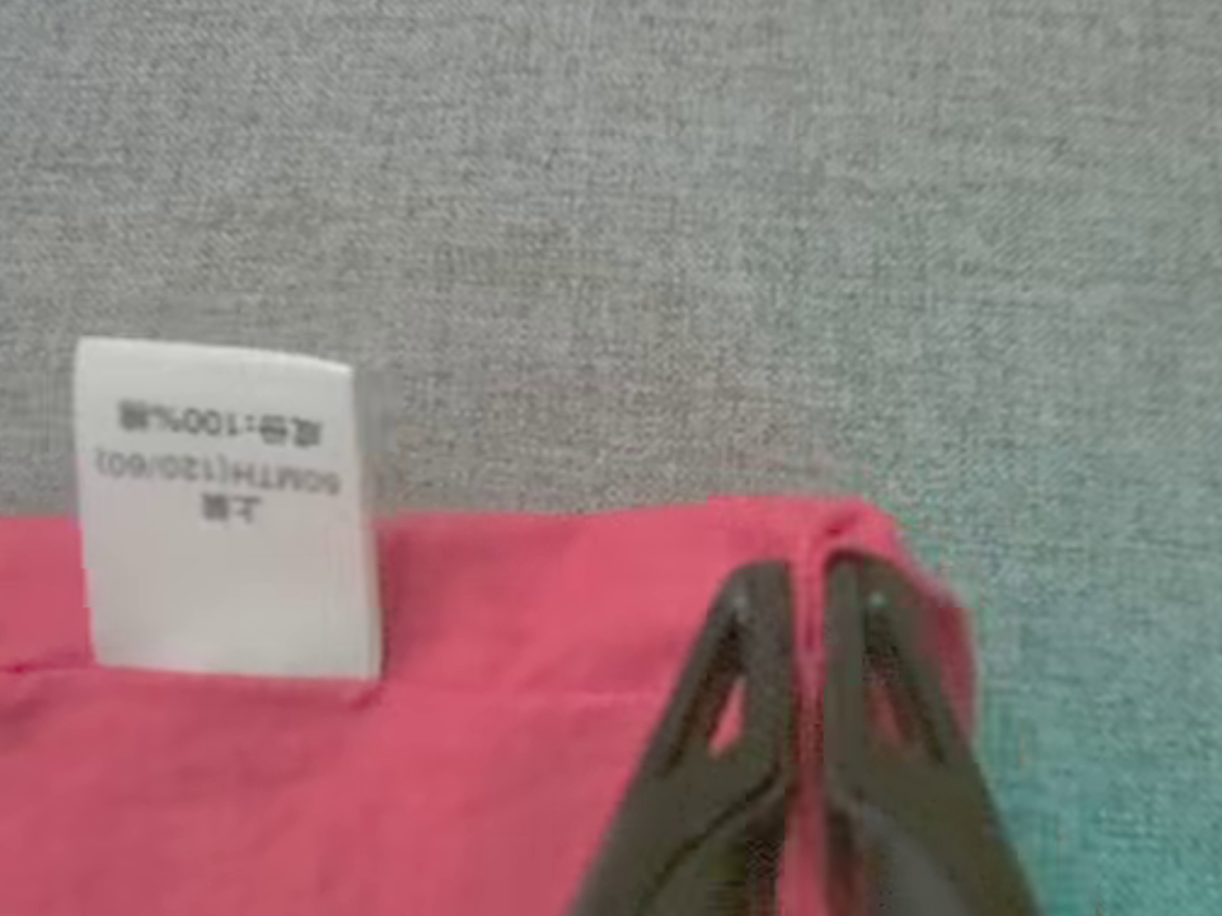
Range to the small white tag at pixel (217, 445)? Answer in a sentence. The small white tag at pixel (217, 445) appears at a camera distance of 107 mm.
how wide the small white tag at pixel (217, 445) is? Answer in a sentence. A grasp on the small white tag at pixel (217, 445) requires a jaw opening of about 27 mm.
